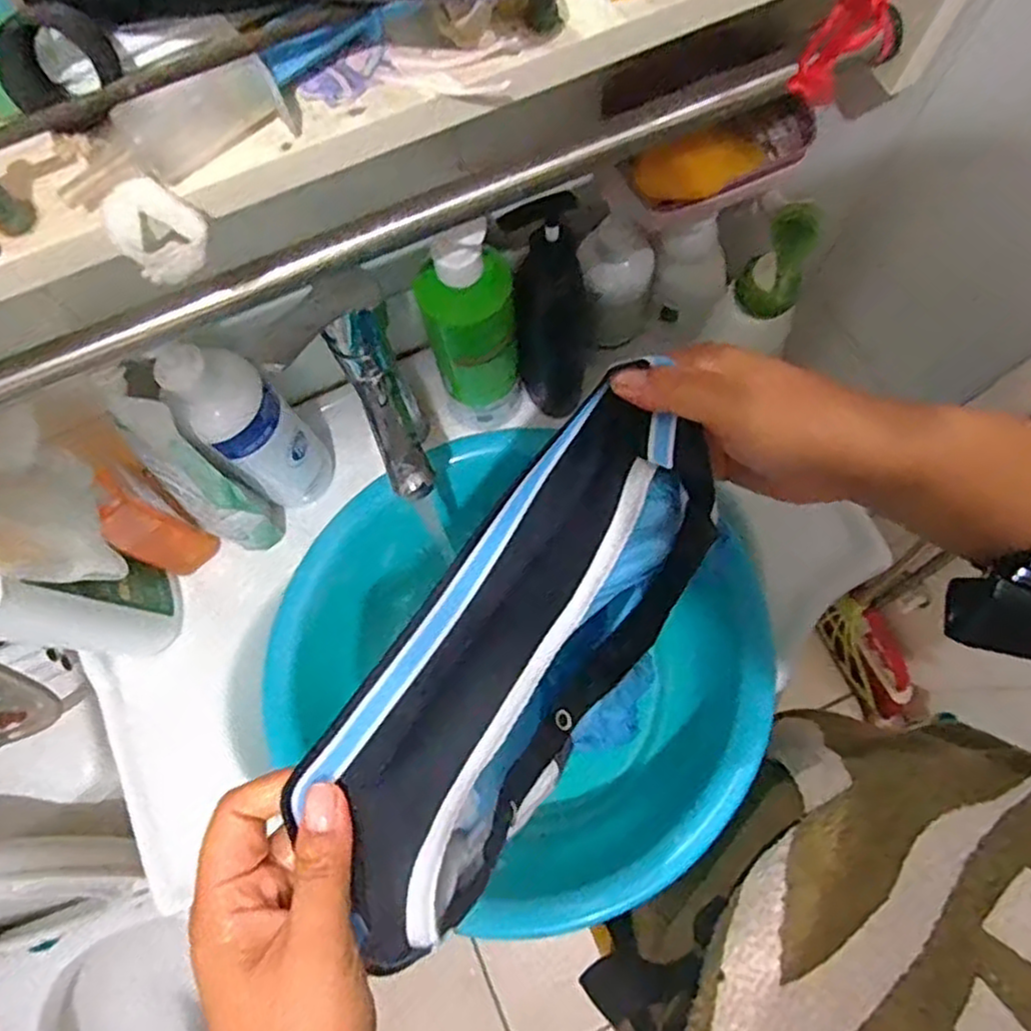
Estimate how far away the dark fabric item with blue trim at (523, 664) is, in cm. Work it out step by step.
Edges: (703, 433), (354, 892)
True size ≈ 26.6 cm
Size in the image = √((703 - 354)² + (892 - 433)²) = 577 px
Focal length ≈ 700 px
Depth = focal length · true size / size in the image = 700 · 26.6 / 577 = 32.3 cm
